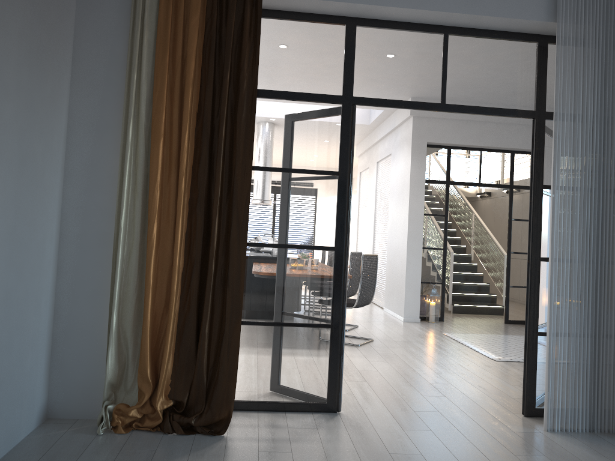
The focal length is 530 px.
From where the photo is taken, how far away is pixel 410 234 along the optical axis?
7942 mm

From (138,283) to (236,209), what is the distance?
739mm

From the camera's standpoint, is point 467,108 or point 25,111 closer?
point 25,111

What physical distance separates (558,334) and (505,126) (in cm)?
534

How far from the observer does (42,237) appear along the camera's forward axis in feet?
9.78

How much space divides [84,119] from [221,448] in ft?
6.90

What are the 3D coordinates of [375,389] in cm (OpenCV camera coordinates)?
(53, 136, 418)

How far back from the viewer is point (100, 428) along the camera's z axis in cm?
297

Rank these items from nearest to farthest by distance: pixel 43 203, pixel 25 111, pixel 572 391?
1. pixel 25 111
2. pixel 43 203
3. pixel 572 391

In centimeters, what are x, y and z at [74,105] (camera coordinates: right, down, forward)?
(-143, -68, 327)

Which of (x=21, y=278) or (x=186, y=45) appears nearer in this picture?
(x=21, y=278)

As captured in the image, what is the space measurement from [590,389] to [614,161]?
1512 mm

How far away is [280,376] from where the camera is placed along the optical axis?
3.55 meters

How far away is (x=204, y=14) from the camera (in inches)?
131

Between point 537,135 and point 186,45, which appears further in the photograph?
point 537,135

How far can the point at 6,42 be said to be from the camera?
8.01 feet

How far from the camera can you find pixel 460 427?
3413 millimetres

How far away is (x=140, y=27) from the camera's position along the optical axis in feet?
10.7

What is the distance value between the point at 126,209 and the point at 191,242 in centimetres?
43

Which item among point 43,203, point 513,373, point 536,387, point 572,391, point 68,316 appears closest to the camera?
point 43,203

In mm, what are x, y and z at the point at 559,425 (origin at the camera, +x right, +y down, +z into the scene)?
(1628, 1353, 3440)

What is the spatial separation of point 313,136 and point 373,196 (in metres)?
6.93

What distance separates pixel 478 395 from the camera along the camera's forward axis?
13.7 feet
